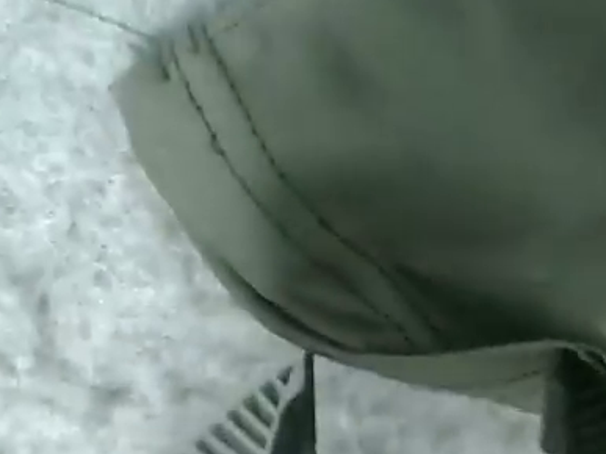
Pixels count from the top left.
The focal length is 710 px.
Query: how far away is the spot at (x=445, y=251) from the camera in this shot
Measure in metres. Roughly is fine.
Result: 0.14m.
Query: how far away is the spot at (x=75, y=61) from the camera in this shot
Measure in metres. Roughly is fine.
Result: 0.14m.
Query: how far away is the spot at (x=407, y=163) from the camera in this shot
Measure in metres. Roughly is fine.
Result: 0.14m.
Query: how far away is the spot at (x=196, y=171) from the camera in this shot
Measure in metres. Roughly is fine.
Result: 0.14m.
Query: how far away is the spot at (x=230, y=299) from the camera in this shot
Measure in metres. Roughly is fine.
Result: 0.15m.
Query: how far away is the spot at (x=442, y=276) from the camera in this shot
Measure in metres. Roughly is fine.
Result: 0.14m.
